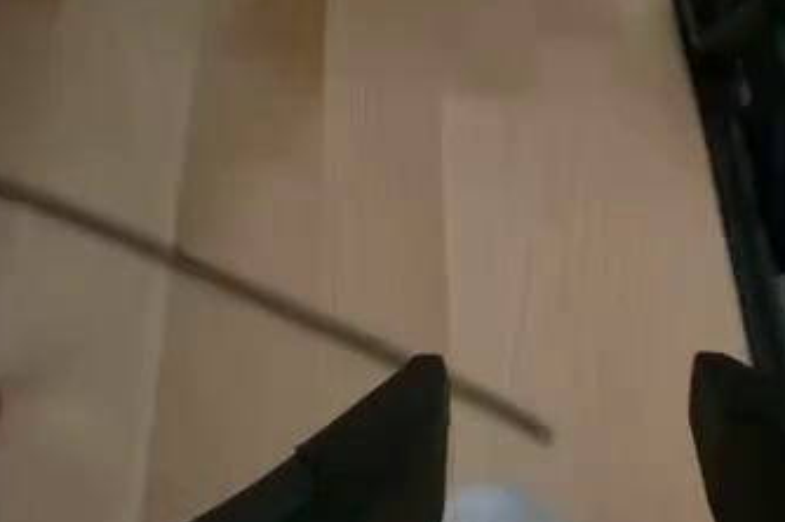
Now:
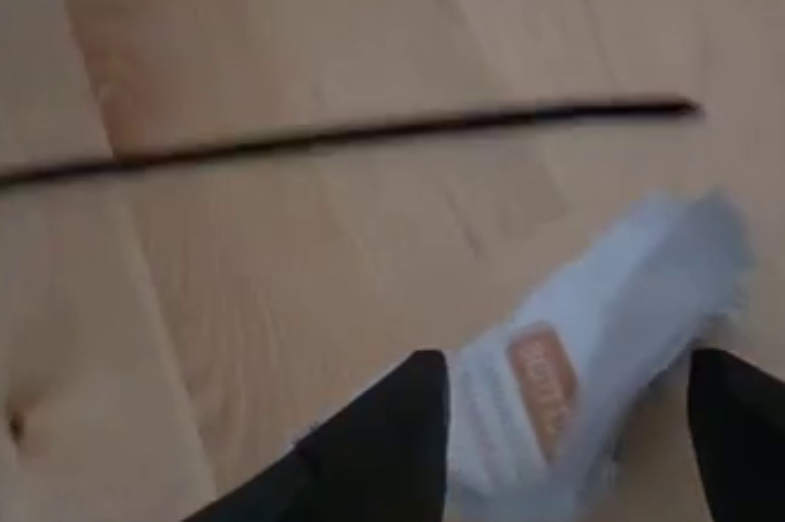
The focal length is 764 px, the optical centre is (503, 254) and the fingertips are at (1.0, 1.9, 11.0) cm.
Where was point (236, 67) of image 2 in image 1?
[289, 240]
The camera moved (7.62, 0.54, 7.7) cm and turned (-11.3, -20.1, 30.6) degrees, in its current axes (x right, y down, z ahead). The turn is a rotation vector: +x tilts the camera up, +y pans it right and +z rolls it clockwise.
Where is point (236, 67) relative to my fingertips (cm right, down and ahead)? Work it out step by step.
Match in image 1: (289, 240)
Lens distortion: small
With the camera's turn undone = (289, 240) rotated by (11.3, 20.1, -30.6) degrees = (533, 135)
Parallax in x = 533 - 236 = 297 px
Pixels from centre = 533 - 503 = 30 px
Depth = (focal length × move right - pixels from centre × move ahead) / parallax = (764 × 7.62 - 30 × 7.7) / 297 = (5821.68 - 231) / 297 = 5590.68 / 297 = 18.8 cm
Right of the camera = (x - centre x) × depth / focal length = (236 - 503) × 18.8 / 764 = -6.6 cm
Down from the camera = (y - centre y) × depth / focal length = (67 - 254) × 18.8 / 764 = -4.6 cm
From the fingertips = (right, down, depth) - fingertips = (-6.6, -4.6, 18.8) - (1.0, 1.9, 11.0) = (-7.6, -6.5, 7.8) cm
Between the fingers? no
